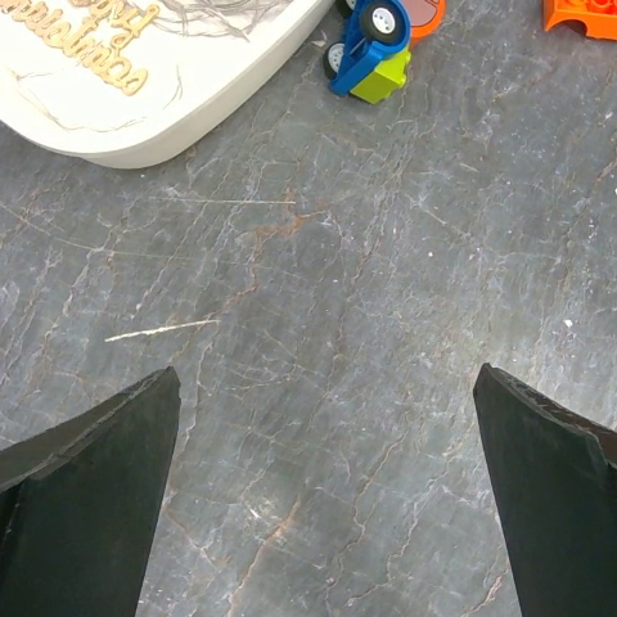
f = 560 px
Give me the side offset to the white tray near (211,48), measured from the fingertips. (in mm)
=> left by 79 mm
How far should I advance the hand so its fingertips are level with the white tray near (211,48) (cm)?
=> 29.0 cm
